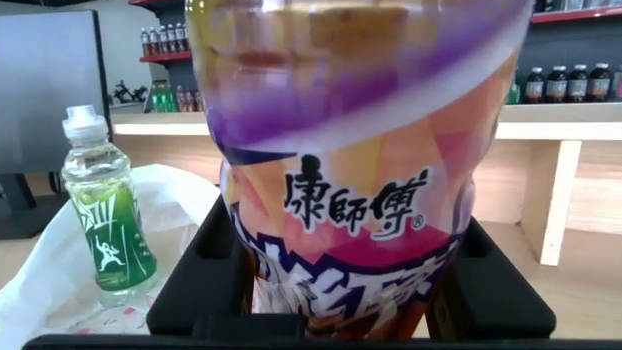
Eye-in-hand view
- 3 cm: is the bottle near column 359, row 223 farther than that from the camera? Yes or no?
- Yes
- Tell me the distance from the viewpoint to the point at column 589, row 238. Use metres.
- 0.432 m
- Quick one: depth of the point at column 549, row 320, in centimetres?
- 6.6 cm
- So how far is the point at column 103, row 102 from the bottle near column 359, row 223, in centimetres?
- 69.5 cm
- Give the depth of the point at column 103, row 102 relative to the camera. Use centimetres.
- 61.2 cm
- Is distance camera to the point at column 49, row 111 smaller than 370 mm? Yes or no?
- No
